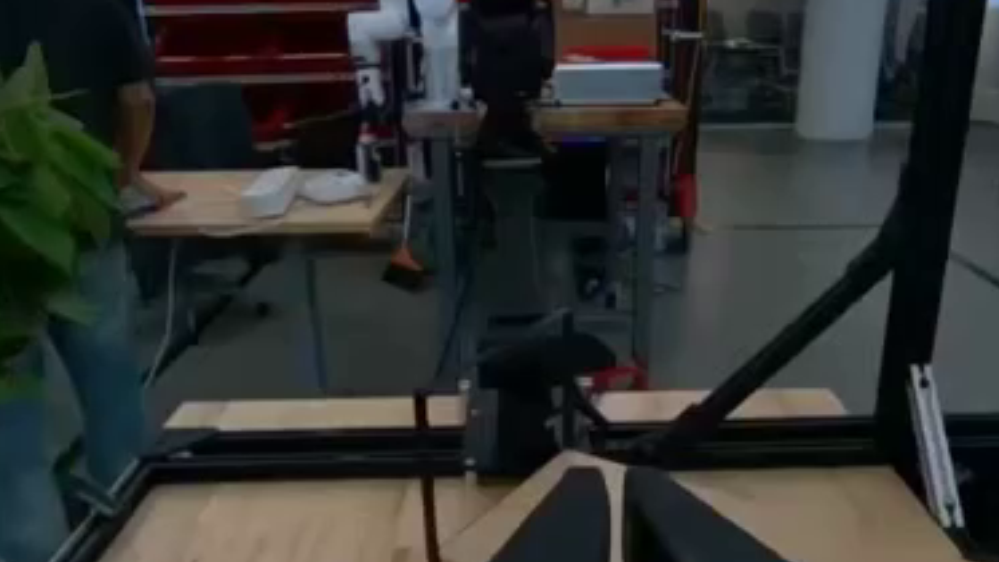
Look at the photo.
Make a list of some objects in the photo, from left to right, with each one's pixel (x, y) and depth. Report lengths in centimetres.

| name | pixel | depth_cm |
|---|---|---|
| black office chair | [199, 127] | 316.7 |
| wooden desk | [210, 207] | 226.3 |
| red storage bin | [271, 44] | 412.0 |
| orange broom | [403, 268] | 391.5 |
| black office chair | [767, 28] | 515.9 |

